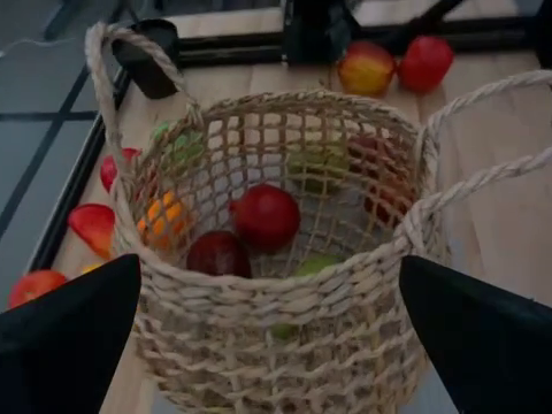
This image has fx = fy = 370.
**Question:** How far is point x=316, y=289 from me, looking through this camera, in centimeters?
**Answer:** around 22.2 cm

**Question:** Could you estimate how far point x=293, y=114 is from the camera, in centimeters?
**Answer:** around 41.0 cm

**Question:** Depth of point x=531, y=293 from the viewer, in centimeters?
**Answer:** around 44.7 cm

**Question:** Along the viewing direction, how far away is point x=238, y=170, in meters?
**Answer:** around 0.473 m

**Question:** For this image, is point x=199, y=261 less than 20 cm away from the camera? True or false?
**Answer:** false

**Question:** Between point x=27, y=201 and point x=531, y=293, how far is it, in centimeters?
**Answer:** around 207.1 cm

